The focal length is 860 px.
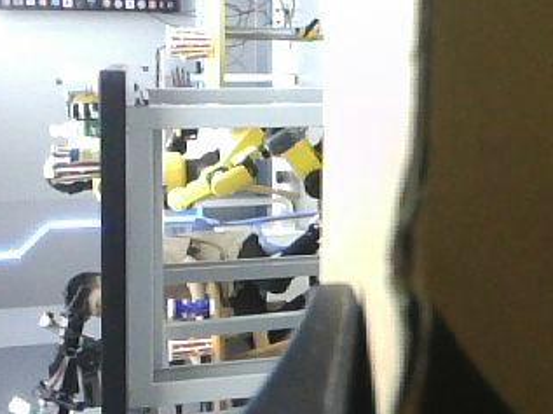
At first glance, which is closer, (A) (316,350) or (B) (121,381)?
(A) (316,350)

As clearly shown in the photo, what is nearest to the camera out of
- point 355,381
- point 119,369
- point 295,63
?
point 355,381

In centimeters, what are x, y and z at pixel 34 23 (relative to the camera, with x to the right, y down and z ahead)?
(-153.0, -117.1, 560.0)

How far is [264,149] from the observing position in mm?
3774

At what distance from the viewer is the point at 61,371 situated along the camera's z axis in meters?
2.193

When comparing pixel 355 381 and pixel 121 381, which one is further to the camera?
pixel 121 381

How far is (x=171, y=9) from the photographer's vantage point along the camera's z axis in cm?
571.2

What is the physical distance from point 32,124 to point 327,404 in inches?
232.18

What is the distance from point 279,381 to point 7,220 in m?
6.022

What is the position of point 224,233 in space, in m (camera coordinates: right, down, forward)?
(-0.264, 0.131, 4.505)

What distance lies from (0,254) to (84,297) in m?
3.301

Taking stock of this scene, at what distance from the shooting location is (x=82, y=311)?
268.7cm

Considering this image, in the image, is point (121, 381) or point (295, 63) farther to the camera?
point (295, 63)

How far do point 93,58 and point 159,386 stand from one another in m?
4.067

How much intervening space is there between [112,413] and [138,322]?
187 millimetres

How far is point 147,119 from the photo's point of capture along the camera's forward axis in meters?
1.861

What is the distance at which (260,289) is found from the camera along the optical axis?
4508 mm

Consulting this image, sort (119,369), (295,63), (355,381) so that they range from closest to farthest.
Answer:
(355,381), (119,369), (295,63)

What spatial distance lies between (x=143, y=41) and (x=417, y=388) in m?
5.789

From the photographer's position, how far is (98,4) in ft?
18.489

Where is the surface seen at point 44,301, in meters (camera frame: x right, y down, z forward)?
(-1.514, 0.607, 6.009)

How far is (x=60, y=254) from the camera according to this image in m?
5.952

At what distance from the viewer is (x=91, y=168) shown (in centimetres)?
294.8
